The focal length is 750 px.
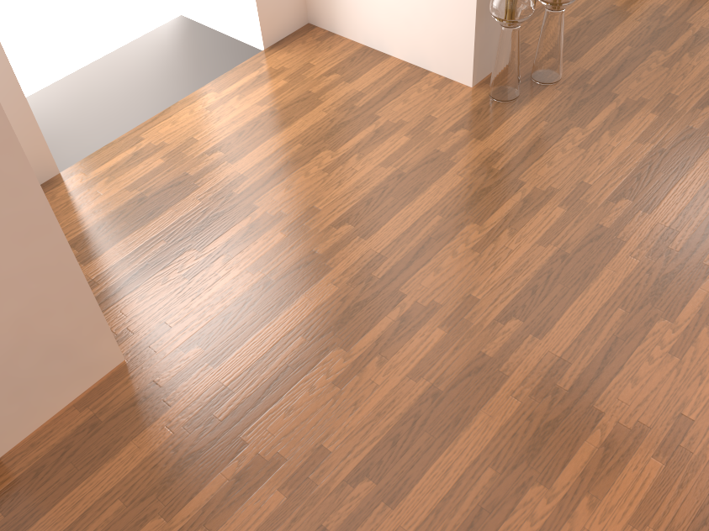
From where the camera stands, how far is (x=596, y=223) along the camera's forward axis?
295 cm

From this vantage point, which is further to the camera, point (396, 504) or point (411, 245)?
point (411, 245)

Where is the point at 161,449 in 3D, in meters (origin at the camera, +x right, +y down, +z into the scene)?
(-0.62, 0.59, 2.38)

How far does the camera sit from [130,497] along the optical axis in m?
2.28

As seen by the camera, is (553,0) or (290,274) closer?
(290,274)

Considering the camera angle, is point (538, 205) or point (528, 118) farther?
point (528, 118)

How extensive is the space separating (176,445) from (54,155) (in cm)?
243

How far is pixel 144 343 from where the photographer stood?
269cm

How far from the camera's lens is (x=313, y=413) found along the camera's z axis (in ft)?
7.99

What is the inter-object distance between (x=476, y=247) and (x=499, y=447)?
868 mm

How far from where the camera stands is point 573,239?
2.90 m

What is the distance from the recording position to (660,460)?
224cm

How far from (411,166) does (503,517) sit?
1.62 meters

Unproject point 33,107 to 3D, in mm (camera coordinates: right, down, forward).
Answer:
(-1710, -839, 3952)

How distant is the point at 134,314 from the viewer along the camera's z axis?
110 inches

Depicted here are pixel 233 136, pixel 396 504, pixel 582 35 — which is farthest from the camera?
pixel 582 35

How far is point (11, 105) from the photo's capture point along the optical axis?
3.08 metres

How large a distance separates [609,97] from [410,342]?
68.0 inches

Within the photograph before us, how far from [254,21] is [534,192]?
72.1 inches

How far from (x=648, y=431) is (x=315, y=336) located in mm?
1129

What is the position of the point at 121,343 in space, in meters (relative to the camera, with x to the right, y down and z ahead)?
(-0.84, 0.28, 2.70)

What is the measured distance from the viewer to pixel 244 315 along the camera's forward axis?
9.01 ft

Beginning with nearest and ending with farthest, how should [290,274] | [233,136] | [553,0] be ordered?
[290,274] → [553,0] → [233,136]
